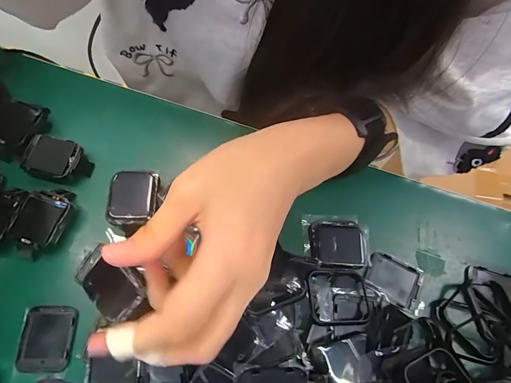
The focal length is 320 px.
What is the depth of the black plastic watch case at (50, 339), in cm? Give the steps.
Endpoints: (46, 305), (46, 373)
True size ≈ 4.5 cm
Size in pixels = 373 - 305 = 68 px
Depth = focal length * true size / size in pixels = 320 * 4.5 / 68 = 21.2 cm
